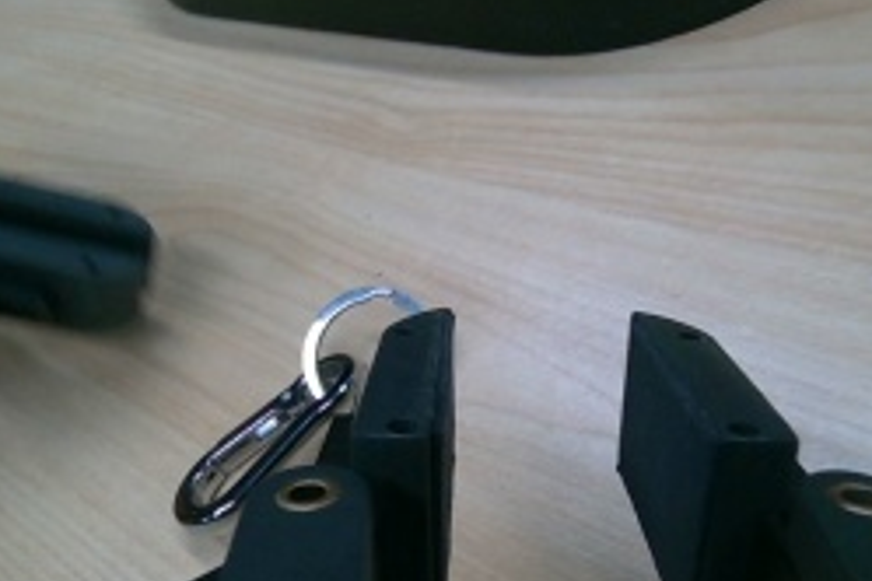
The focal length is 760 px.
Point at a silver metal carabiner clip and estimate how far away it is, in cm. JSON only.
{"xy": [218, 481], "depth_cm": 16.5}
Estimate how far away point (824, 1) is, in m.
0.19
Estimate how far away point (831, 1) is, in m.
0.19
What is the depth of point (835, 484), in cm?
7.1
